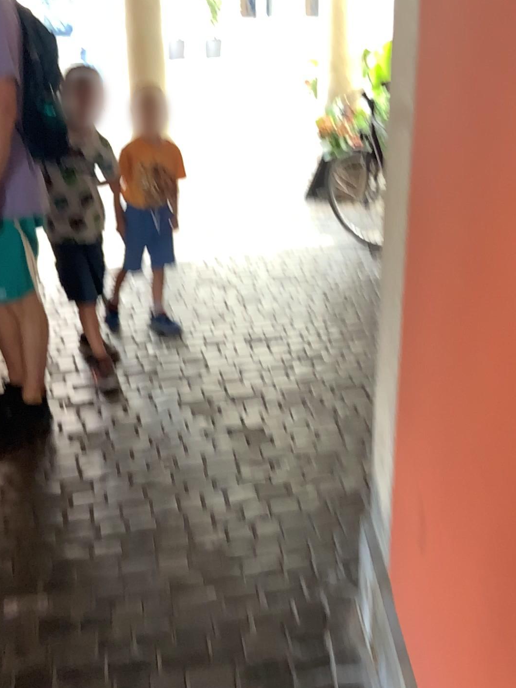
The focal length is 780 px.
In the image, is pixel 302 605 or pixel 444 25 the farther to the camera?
pixel 302 605

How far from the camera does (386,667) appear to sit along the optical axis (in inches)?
59.3

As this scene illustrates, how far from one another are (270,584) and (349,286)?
2762mm

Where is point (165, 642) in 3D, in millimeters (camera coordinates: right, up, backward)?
(-233, -747, -1927)

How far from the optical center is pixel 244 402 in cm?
323

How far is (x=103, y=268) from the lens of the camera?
343cm

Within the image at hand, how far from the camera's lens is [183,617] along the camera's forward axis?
79.3 inches

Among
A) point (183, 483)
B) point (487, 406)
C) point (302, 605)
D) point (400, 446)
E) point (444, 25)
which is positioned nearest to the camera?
point (487, 406)

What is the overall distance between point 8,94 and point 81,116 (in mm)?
865

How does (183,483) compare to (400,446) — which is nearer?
(400,446)

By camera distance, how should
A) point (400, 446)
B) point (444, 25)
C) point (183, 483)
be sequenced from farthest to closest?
point (183, 483) → point (400, 446) → point (444, 25)

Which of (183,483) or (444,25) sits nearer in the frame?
(444,25)

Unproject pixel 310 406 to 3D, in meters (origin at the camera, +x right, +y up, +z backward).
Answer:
(0.21, -0.26, -3.18)

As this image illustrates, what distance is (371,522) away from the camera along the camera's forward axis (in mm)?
1823

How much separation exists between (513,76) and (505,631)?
2.06 ft

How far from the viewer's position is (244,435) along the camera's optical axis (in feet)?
9.71

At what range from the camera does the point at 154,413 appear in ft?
10.3

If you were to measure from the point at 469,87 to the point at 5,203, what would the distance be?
192 cm

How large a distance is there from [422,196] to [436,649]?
74cm

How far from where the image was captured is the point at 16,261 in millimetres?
2644

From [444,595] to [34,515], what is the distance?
1.65 m

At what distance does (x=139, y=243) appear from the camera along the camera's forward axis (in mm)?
3674

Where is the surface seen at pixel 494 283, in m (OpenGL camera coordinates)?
(0.28, 0.07, -0.90)
